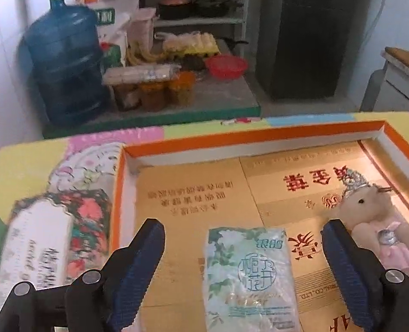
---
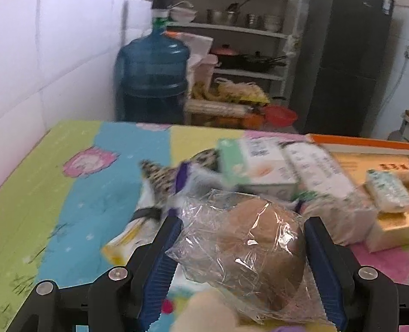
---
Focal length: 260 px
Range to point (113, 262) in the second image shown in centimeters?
20.4cm
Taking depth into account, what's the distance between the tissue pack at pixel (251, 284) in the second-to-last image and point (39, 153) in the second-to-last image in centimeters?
29.2cm
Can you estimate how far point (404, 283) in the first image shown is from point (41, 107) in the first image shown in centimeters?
105.4cm
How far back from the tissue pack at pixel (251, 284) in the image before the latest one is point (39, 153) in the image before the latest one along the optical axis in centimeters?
14.5cm
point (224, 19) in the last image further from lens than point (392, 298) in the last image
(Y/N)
Y
